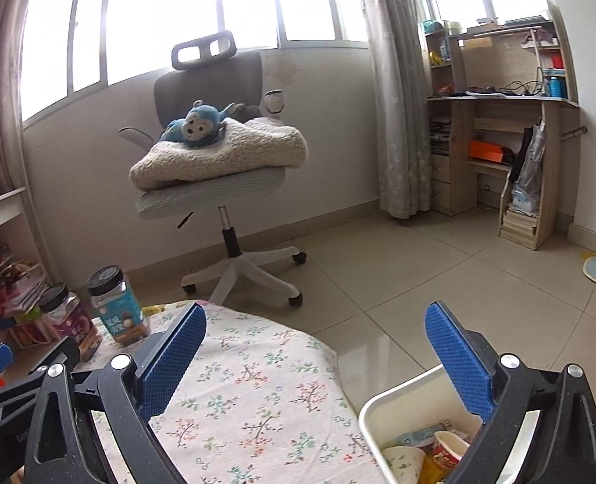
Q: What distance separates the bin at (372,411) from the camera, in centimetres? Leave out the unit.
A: 31.0
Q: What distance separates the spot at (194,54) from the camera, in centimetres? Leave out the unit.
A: 98.7
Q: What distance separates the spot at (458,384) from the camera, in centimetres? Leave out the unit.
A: 7.4
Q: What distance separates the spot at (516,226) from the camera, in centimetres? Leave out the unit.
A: 99.7
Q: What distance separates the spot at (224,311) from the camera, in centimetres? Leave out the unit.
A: 60.3
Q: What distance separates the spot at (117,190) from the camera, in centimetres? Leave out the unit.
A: 113.3
